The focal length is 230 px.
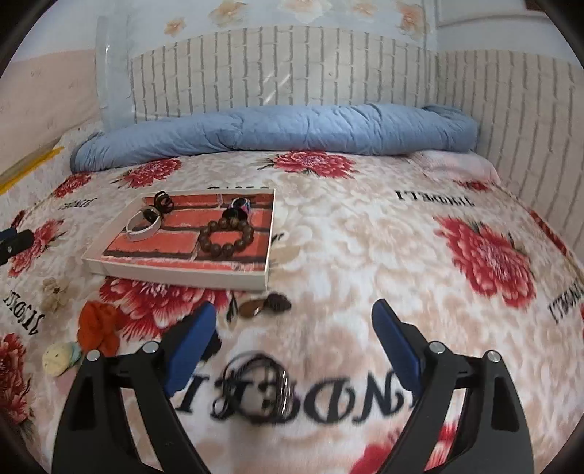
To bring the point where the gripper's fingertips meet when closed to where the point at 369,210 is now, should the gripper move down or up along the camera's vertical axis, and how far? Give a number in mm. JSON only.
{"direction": "up", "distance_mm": 95}

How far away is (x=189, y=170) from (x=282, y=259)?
50.2 cm

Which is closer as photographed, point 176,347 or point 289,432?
point 176,347

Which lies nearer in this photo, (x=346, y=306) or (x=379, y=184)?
(x=346, y=306)

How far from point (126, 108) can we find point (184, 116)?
452 millimetres

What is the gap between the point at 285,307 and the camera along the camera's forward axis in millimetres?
253

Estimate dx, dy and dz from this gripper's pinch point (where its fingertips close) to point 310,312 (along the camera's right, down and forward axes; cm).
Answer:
(1.9, 4.9, 12.3)

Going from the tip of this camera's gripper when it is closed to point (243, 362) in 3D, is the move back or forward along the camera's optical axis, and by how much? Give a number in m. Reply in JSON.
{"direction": "forward", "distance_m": 0.071}

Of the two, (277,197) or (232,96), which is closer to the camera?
(277,197)

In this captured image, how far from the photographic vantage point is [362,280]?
0.288 meters

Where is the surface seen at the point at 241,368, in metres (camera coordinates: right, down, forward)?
(-0.051, 0.127, 0.190)

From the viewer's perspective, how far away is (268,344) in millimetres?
222

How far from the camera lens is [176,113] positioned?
1024 mm

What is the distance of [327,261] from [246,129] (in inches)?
25.36

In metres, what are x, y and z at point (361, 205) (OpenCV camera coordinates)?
(0.143, -0.070, 0.450)

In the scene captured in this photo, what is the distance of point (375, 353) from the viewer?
0.203 m

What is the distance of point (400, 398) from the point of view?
15.8 centimetres

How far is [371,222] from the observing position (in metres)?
0.401

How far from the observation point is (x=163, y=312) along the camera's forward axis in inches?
9.55

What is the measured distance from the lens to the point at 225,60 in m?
0.867

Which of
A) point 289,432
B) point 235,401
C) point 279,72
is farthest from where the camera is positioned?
point 279,72

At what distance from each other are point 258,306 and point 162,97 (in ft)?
4.402

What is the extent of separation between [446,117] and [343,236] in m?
0.819

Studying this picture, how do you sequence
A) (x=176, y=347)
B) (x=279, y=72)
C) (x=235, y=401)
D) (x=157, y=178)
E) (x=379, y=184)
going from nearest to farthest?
1. (x=176, y=347)
2. (x=235, y=401)
3. (x=379, y=184)
4. (x=157, y=178)
5. (x=279, y=72)

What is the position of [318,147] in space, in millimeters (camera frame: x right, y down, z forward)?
(92, -329, 760)

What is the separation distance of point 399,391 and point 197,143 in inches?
35.66

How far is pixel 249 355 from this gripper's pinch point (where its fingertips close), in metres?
0.125
